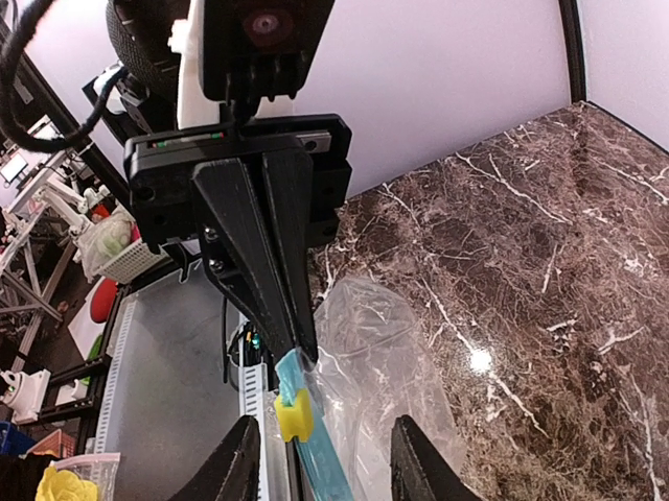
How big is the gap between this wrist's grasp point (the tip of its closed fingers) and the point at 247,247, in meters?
0.06

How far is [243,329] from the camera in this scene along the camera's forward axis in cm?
58.6

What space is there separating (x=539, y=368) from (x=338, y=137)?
1.158 ft

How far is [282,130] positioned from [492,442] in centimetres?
36.3

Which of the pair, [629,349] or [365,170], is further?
[365,170]

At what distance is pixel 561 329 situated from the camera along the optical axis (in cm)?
35.8

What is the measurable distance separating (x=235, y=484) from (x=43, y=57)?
2.476 feet

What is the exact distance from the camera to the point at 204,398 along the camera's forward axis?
51.9 cm

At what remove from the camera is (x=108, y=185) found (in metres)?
0.64

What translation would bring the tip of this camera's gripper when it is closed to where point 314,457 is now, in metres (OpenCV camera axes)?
(-0.004, 0.015, 0.009)

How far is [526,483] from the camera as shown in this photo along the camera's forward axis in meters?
0.27

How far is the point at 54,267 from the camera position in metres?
3.15

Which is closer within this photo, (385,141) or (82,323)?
(385,141)

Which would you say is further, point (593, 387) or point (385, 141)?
point (385, 141)

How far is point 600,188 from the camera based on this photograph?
1.482 feet

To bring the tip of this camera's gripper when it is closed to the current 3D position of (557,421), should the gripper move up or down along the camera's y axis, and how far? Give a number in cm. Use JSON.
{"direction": "down", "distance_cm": 12.9}

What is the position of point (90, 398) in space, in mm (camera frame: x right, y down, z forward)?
(-495, 311, 601)

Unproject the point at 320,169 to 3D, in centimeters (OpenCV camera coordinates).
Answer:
(-0.2, -3.9, 16.7)

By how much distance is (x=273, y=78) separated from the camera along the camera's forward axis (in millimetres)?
104

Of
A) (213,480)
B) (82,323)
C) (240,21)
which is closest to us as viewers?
(213,480)

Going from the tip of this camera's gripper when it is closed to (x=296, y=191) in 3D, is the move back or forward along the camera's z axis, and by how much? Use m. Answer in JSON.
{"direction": "forward", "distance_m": 0.036}

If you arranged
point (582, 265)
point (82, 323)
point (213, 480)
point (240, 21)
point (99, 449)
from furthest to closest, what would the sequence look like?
1. point (82, 323)
2. point (99, 449)
3. point (582, 265)
4. point (240, 21)
5. point (213, 480)

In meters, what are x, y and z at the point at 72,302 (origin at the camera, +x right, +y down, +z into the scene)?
(-2.443, 0.495, 2.860)

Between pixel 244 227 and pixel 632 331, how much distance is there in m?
0.45

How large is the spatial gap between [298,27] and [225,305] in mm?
607

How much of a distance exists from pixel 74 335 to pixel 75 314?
343 mm

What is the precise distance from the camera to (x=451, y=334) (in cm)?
42.7
